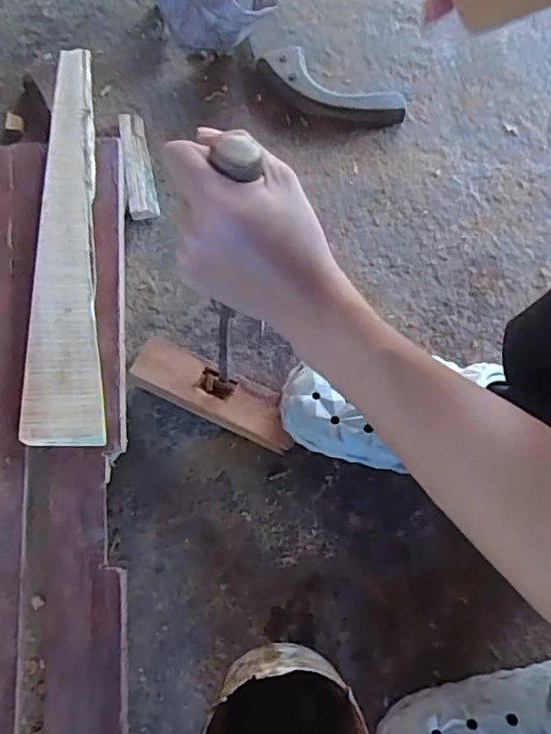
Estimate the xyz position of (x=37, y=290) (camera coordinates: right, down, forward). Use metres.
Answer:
(-0.190, -0.061, 0.454)

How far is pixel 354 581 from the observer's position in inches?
20.20

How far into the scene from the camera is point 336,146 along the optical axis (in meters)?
0.640

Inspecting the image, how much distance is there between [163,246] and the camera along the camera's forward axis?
596 millimetres

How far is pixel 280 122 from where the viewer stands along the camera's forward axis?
64.4 cm

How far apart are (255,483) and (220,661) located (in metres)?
0.154

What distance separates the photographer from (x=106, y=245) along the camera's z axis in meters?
0.494

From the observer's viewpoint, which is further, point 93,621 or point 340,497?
point 340,497

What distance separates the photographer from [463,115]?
653mm

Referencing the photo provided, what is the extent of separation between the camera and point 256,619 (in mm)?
500

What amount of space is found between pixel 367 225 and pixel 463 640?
413 millimetres

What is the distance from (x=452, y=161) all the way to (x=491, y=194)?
5.8 cm

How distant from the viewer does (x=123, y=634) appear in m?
0.407

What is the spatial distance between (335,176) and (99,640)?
0.500 metres

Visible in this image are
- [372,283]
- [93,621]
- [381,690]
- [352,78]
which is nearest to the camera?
[93,621]

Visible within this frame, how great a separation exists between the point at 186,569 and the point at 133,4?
2.142 feet

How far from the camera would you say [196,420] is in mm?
545

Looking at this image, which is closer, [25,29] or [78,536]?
[78,536]

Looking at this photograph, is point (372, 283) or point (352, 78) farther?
point (352, 78)

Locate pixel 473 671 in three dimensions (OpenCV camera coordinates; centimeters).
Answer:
(17.0, 26.1, 48.9)

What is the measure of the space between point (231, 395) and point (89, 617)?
0.208 metres

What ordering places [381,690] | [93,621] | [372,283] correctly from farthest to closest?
[372,283]
[381,690]
[93,621]

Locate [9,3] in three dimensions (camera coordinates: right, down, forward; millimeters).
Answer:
(-316, -434, 677)
